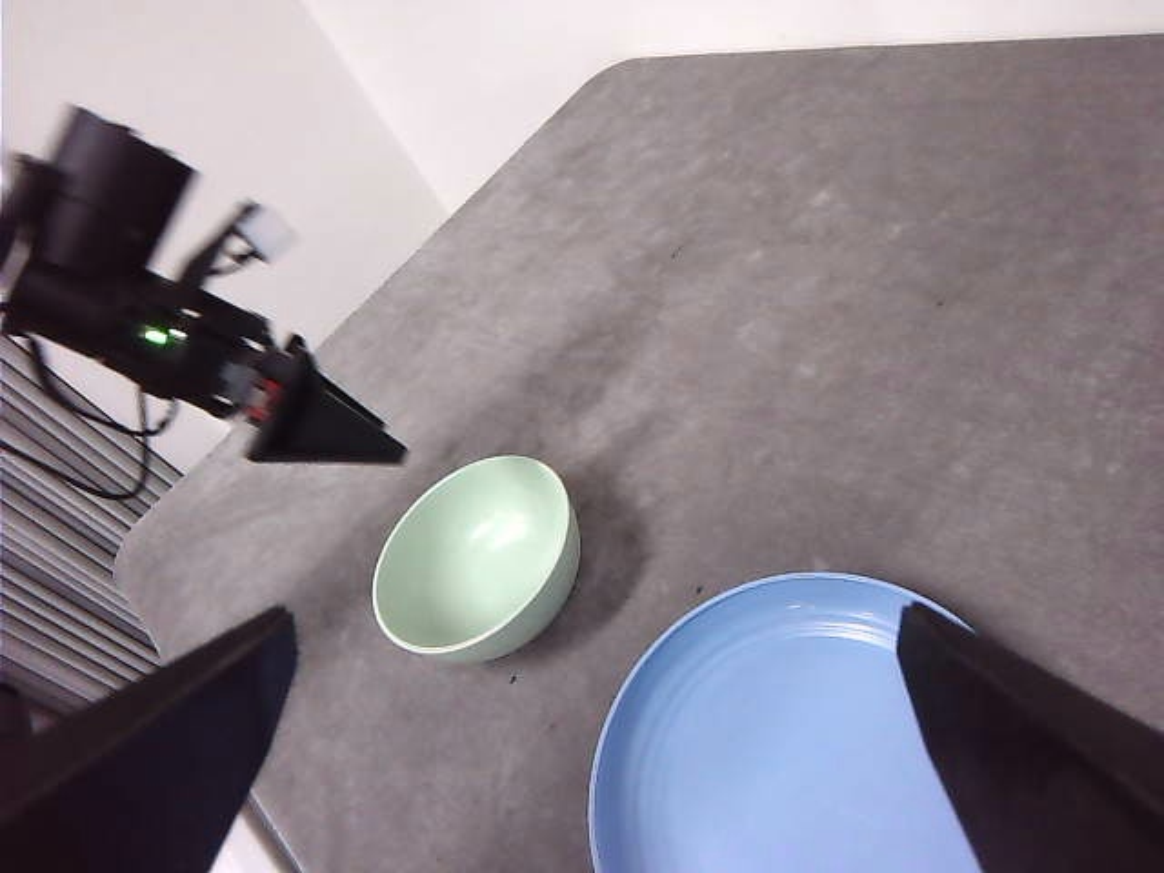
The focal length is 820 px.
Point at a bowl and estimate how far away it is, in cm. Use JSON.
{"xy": [477, 553], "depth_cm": 55.7}
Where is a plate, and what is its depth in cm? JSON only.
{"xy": [782, 726], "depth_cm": 39.1}
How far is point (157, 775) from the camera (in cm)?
9.0
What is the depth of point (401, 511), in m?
0.634
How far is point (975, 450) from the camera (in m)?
0.446
